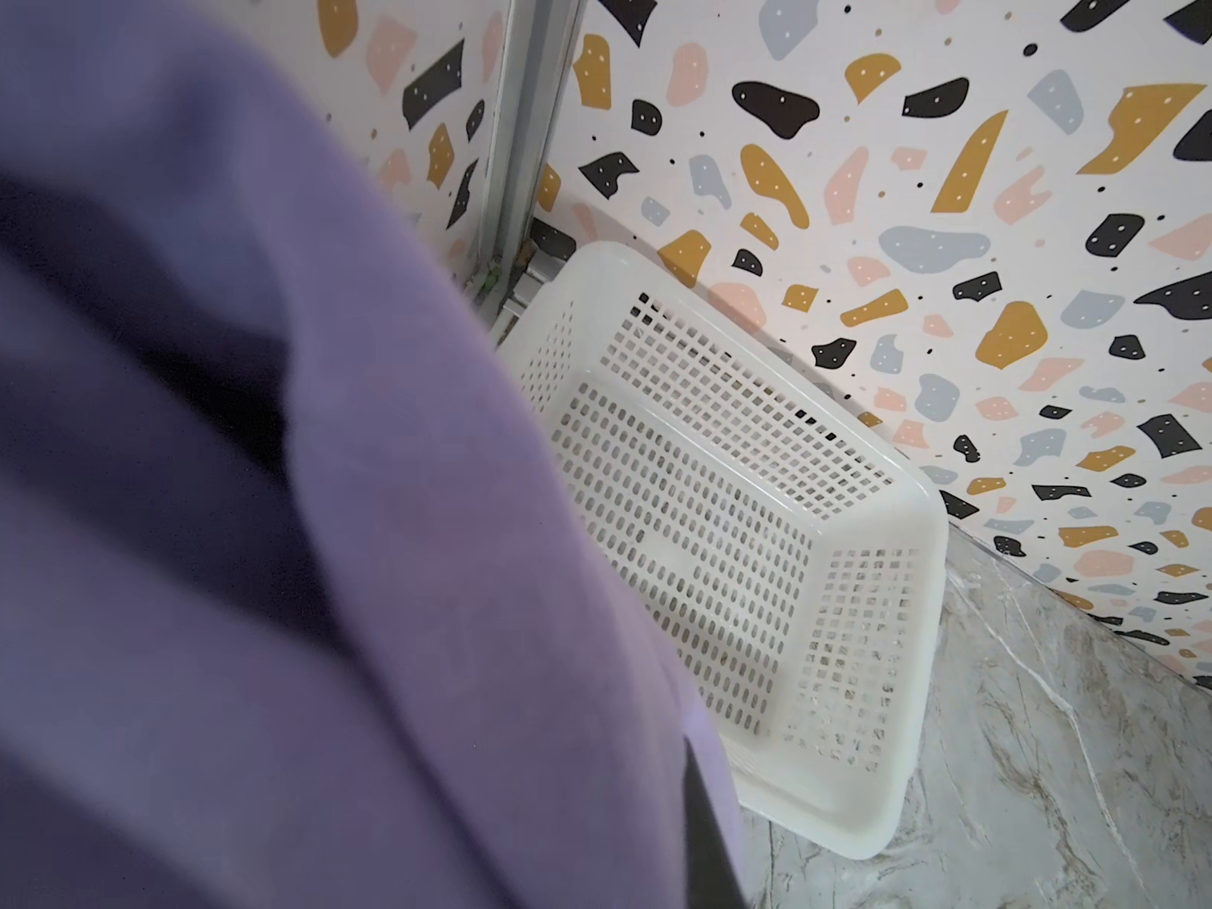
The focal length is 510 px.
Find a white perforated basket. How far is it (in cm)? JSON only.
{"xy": [772, 528], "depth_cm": 45.8}
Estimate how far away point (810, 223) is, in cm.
34.3
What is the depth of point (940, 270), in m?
0.342
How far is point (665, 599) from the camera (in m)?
0.403
